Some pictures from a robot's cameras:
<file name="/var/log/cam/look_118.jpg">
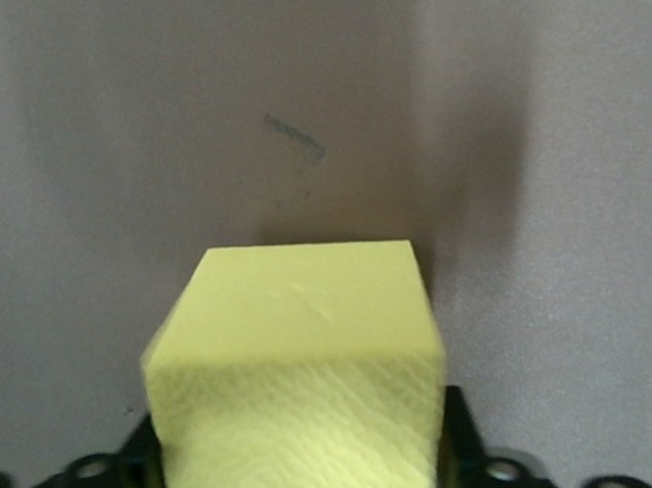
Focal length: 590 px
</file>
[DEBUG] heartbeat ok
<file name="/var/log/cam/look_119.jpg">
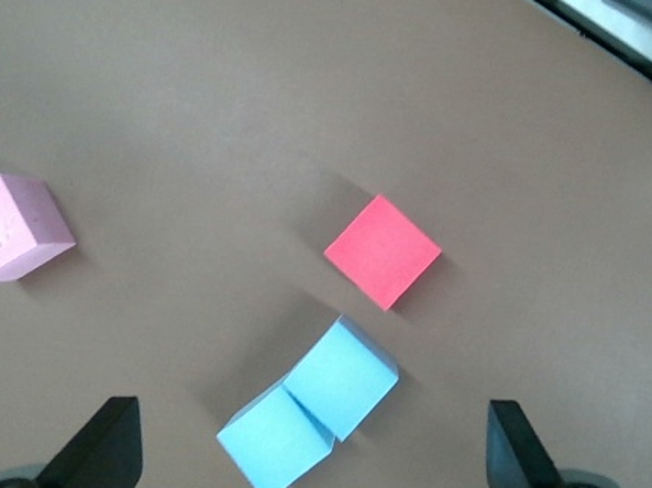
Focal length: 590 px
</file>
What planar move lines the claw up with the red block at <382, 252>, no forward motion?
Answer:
right by 3.3 centimeters, up by 1.0 centimeters
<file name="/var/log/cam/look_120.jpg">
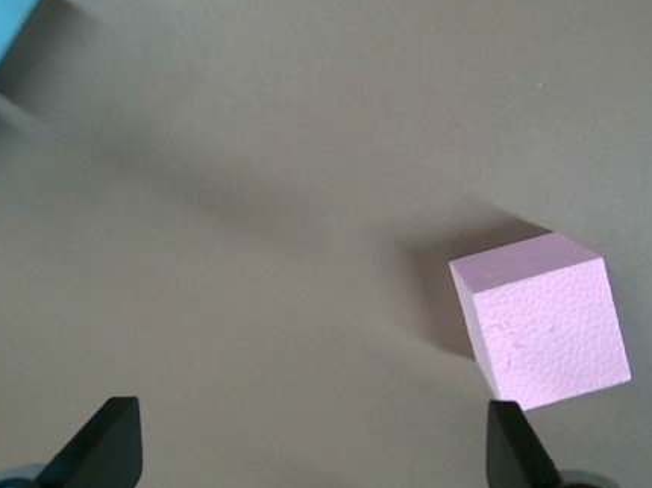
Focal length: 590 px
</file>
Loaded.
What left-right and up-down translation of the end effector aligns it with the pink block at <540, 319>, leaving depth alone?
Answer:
right by 9.3 centimeters, up by 0.7 centimeters
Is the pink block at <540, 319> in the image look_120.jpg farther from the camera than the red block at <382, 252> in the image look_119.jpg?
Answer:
nope
